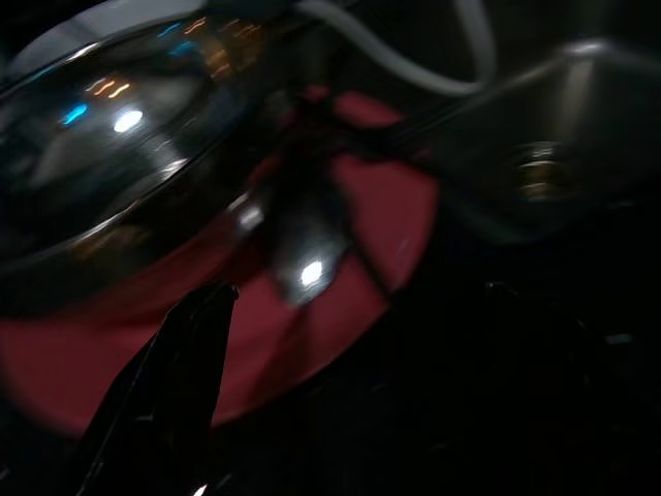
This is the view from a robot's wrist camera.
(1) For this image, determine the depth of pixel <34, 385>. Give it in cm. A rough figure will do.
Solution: 17
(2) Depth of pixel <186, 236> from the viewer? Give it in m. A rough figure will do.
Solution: 0.13
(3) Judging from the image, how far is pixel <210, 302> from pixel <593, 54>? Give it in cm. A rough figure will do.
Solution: 69
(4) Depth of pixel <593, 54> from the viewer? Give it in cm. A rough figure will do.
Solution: 58
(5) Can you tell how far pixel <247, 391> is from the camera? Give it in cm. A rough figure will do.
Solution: 15
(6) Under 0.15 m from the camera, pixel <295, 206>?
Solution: No.
